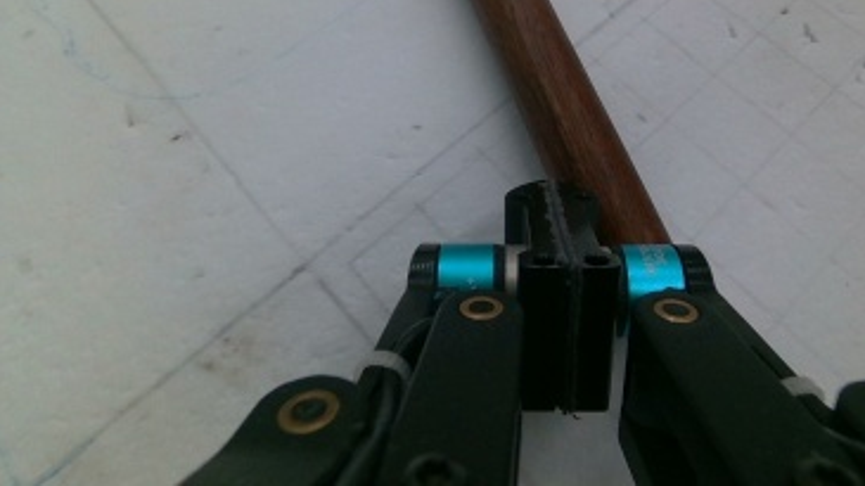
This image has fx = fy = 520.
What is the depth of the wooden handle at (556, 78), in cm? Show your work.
Real size ≈ 1.3 cm
Endpoints: (519, 97), (581, 66)
Apparent size = sqrt((581 - 519)^2 + (97 - 66)^2) = 69 px
Distance from the camera = focal length * real size / apparent size = 520 * 1.3 / 69 = 9.8 cm
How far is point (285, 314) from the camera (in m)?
0.108
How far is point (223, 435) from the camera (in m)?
0.099
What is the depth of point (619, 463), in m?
0.098
